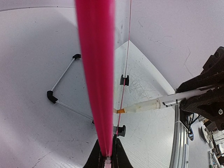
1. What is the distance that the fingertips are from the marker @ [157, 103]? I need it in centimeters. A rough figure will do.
About 5 cm.
